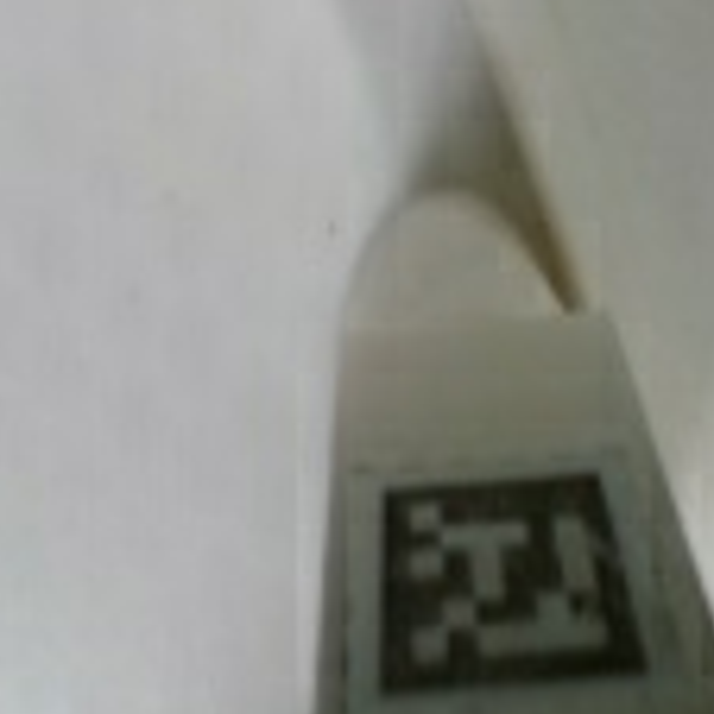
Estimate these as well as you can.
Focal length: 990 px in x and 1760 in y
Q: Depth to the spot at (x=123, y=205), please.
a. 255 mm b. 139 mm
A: b
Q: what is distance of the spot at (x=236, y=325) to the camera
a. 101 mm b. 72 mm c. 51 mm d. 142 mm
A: d
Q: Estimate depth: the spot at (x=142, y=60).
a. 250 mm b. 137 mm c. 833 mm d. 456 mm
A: b
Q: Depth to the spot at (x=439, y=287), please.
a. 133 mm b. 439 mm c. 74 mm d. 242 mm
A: a
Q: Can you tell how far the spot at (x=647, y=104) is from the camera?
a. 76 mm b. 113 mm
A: b
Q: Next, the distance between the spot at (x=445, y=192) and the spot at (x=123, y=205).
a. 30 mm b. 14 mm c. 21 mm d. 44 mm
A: d
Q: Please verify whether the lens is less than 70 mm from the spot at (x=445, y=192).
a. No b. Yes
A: a
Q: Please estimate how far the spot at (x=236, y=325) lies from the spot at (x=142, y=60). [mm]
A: 23 mm
